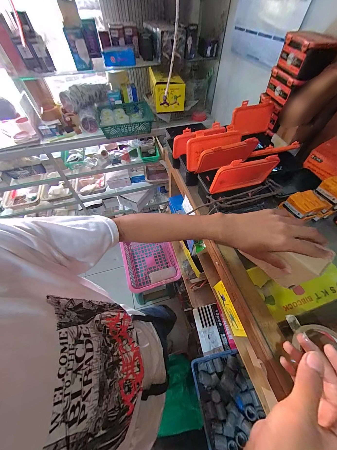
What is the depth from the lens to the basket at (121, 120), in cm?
93.8
